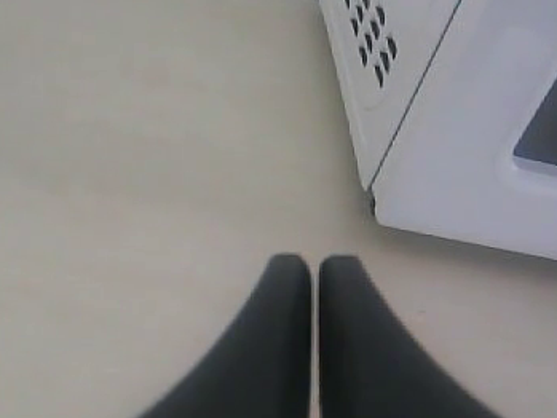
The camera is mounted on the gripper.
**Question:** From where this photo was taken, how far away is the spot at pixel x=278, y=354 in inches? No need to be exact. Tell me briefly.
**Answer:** Around 3 inches.

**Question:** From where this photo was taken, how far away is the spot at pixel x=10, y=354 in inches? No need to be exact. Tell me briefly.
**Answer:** Around 12 inches.

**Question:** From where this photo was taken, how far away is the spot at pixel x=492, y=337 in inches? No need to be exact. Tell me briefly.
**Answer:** Around 16 inches.

